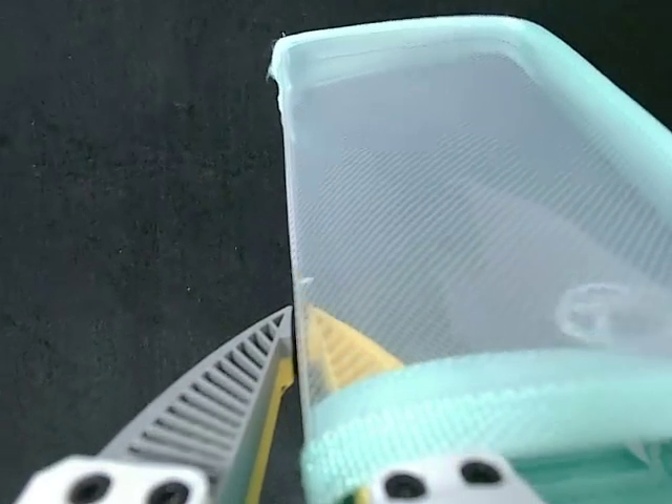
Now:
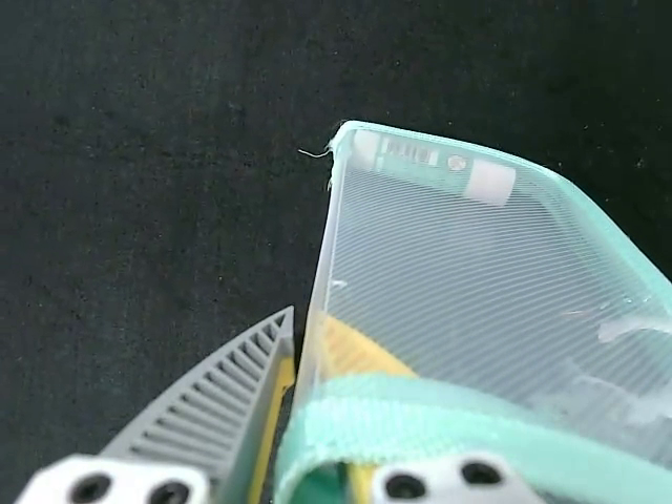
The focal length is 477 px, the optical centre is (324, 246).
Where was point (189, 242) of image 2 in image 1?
[151, 254]
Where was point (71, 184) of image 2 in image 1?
[22, 206]
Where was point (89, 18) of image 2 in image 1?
[19, 28]
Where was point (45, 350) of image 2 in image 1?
[19, 380]
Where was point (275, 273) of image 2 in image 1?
[246, 278]
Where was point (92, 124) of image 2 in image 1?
[35, 140]
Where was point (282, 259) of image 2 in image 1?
[252, 263]
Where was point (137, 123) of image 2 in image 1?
[81, 134]
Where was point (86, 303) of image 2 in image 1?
[53, 329]
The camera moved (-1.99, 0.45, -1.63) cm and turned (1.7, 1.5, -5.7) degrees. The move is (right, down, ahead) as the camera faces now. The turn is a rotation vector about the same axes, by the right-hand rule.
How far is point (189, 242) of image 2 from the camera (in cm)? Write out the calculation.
Same point in image 1: (151, 254)
Lens distortion: small
Corrected for the turn = (151, 254) rotated by (-1.7, -1.5, 5.7) degrees = (136, 250)
Shift in x = 136 − 189 = -53 px
Pixels from centre = 136 − 324 = -188 px
Depth = (focal length × move right − pixels from centre × move ahead) / shift = (477 × (-1.99) − (-188) × (-1.63)) / (-53) = (-949.23 − 306.44) / (-53) = -1255.67 / (-53) = 23.7 cm
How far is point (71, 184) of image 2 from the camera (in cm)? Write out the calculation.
Same point in image 1: (22, 206)
Lens distortion: small
Corrected for the turn = (22, 206) rotated by (-1.7, -1.5, 5.7) degrees = (10, 189)
Shift in x = 10 − 71 = -61 px
Pixels from centre = 10 − 324 = -314 px
Depth = (focal length × move right − pixels from centre × move ahead) / shift = (477 × (-1.99) − (-314) × (-1.63)) / (-61) = (-949.23 − 511.82) / (-61) = -1461.05 / (-61) = 24.0 cm
